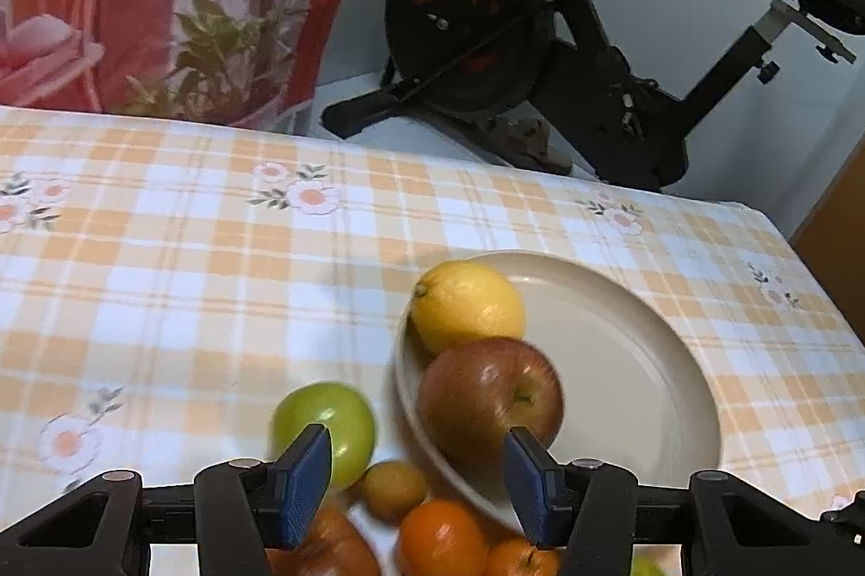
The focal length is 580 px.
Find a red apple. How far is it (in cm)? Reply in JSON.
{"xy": [487, 387], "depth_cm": 23.1}
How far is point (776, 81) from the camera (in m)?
1.102
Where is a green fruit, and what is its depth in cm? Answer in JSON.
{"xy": [333, 404], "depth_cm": 23.0}
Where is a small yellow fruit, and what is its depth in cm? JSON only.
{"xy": [462, 300], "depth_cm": 27.3}
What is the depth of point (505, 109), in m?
1.336
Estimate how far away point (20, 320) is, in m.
0.255
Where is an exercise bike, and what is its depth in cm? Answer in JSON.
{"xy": [474, 47], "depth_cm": 126.0}
